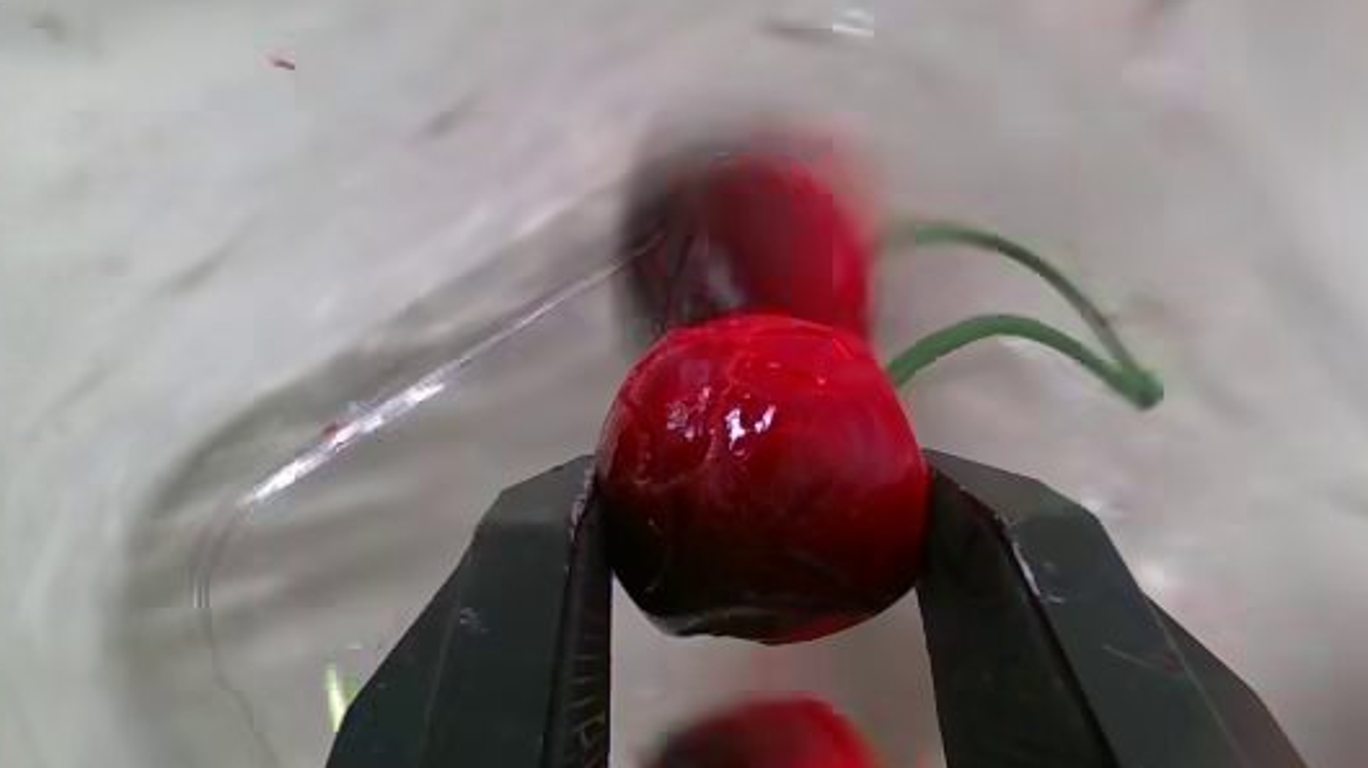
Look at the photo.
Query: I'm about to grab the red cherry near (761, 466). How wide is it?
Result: 2.9 cm
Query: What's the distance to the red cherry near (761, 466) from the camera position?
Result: 8.3 cm
